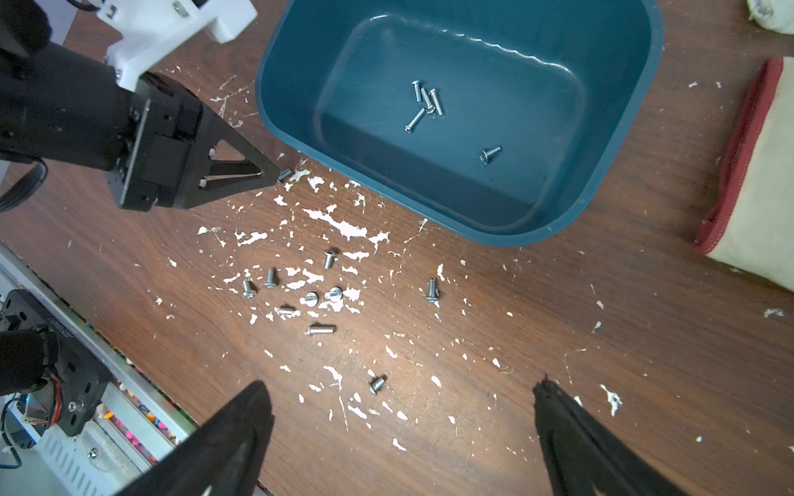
gripper tip distance to the short screw located at (376, 385)	141 millimeters
